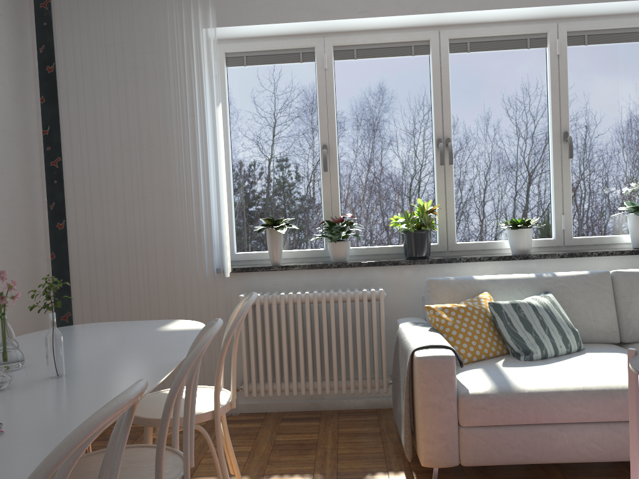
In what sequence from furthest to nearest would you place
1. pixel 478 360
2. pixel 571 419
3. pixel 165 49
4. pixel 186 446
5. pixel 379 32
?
1. pixel 379 32
2. pixel 165 49
3. pixel 478 360
4. pixel 571 419
5. pixel 186 446

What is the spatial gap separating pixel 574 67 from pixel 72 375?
3.50 m

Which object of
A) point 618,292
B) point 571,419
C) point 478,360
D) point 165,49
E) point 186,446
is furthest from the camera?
point 165,49

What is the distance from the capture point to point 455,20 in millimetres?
3548

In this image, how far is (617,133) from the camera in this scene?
3.64 meters

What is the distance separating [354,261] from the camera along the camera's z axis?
3605mm

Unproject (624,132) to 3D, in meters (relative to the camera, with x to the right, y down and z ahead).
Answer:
(2.00, -0.77, 3.63)

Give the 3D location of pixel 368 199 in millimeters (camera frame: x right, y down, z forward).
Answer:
(330, -336, 3724)

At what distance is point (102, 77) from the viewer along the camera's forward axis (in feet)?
11.2

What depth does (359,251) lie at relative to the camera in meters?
3.70

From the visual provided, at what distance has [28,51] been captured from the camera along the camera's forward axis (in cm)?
347

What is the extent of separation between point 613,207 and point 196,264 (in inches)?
108

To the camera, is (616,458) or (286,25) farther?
(286,25)

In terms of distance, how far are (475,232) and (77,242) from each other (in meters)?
2.57

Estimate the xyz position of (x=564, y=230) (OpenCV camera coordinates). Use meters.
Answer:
(1.61, -0.12, 3.64)

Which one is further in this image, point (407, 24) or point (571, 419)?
point (407, 24)

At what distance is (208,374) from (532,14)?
3057 millimetres

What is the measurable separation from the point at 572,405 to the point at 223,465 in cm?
146

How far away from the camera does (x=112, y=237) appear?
11.4 feet

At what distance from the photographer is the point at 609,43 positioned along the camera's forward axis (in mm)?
3603

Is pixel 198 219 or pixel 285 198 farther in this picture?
pixel 285 198

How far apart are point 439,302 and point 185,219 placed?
64.0 inches

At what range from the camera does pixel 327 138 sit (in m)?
3.68
